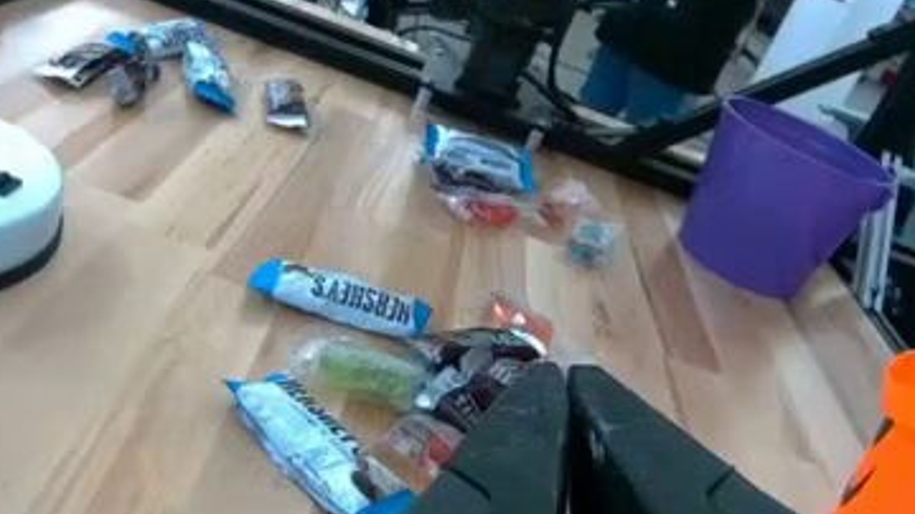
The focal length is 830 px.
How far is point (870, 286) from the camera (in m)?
0.738
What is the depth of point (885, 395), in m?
0.375
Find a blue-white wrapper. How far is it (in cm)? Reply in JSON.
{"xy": [306, 444], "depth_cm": 32.2}
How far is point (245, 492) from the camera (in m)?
0.306
